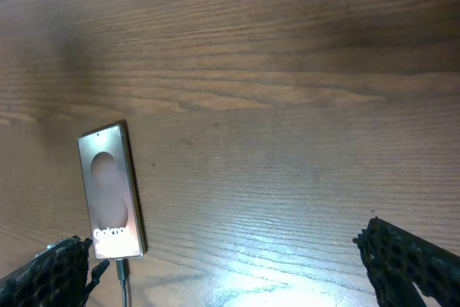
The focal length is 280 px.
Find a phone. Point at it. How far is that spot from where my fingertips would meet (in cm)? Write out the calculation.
Where the fingertips would meet: at (214, 254), depth ≈ 9.5 cm
Phone: at (111, 192), depth ≈ 34.3 cm
Forward = object depth - fingertip depth = 34.3 - 9.5 = 24.8 cm
Right of the fingertips ≈ -12.8 cm
Down from the fingertips ≈ 1.5 cm
Distance = √(forward² + right² + down²) = √(24.8² + (-12.8)² + 1.5²) = 27.9 cm
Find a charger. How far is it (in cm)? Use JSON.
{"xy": [123, 281], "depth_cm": 34.0}
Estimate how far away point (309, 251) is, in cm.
26.5
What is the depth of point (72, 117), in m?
0.383
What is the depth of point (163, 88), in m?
0.331
